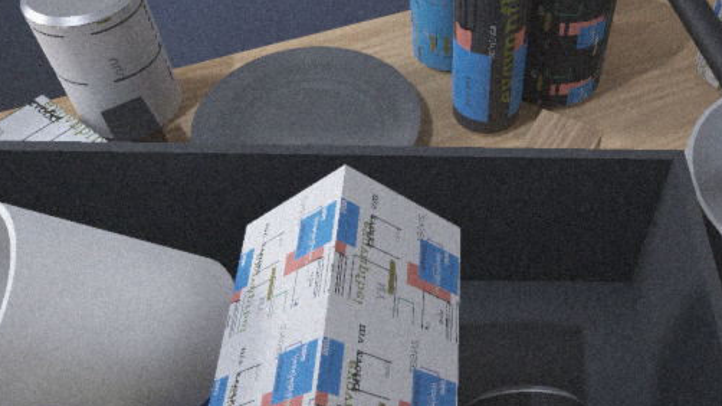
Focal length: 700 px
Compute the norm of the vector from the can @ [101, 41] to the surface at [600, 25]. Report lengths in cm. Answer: 34.1
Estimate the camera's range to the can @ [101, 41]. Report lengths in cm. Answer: 49.3
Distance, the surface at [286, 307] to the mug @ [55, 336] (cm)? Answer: 8.1
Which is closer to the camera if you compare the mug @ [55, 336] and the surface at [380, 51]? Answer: mug @ [55, 336]
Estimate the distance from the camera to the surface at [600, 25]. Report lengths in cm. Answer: 48.7
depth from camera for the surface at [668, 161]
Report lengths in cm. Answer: 34.7
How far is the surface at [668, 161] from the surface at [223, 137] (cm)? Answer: 32.4
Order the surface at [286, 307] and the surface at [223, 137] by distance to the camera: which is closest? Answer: surface at [286, 307]
